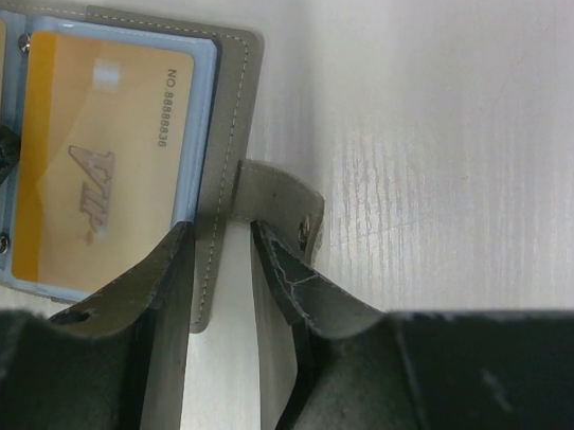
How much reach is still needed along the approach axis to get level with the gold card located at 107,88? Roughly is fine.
3 centimeters.
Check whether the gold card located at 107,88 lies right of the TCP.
No.
